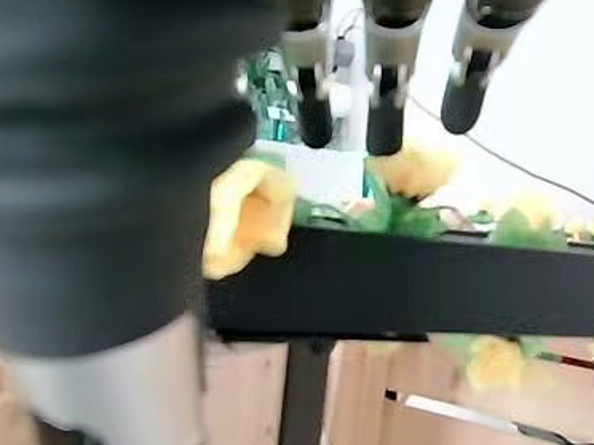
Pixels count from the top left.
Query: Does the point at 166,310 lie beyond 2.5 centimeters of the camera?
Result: yep
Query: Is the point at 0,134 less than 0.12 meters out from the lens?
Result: yep
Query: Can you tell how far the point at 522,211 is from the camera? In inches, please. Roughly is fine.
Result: ~7 inches
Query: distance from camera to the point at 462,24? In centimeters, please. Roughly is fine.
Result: ~13 centimeters
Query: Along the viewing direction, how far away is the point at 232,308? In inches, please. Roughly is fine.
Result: ~5 inches
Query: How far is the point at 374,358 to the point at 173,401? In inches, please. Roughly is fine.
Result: ~15 inches
